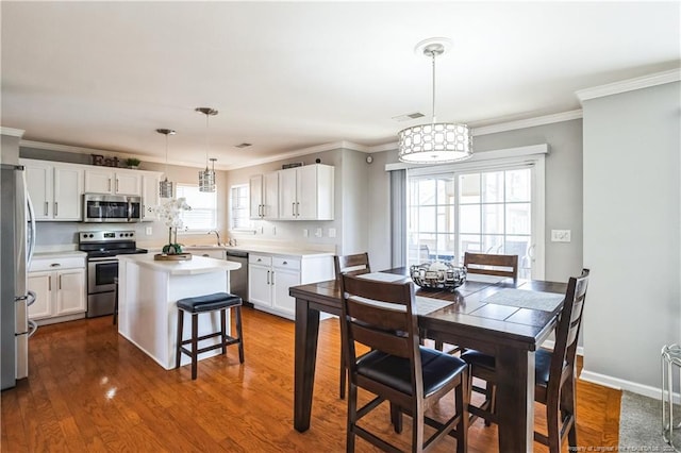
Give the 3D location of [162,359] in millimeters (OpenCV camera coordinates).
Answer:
(-1570, 1176, 3135)

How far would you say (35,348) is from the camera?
11.6 feet

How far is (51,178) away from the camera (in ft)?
14.9

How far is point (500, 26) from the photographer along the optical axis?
192cm

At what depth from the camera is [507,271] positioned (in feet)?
9.00

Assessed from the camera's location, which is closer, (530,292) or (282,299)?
(530,292)

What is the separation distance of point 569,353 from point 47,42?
338cm

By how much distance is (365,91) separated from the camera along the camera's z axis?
291 cm

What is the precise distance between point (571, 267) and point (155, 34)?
3.83 m

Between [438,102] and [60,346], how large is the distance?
4.39 metres

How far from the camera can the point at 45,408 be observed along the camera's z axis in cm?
241

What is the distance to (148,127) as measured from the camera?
3.94 m

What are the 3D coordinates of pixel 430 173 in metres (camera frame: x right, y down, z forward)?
(1.11, -0.65, 4.40)

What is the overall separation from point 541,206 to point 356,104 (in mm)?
2086

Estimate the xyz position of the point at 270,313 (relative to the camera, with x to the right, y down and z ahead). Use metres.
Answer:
(-0.95, 1.18, 4.84)

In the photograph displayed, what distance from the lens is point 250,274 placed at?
202 inches

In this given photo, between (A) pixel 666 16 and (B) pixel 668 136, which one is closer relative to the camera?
(A) pixel 666 16

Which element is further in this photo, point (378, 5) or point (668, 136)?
point (668, 136)

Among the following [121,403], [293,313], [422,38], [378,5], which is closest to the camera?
[378,5]

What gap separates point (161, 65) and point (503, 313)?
259 centimetres

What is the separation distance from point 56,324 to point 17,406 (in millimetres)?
2272

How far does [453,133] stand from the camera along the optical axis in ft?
6.54

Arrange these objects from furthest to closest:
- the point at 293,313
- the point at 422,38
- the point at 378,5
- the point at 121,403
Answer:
the point at 293,313
the point at 121,403
the point at 422,38
the point at 378,5
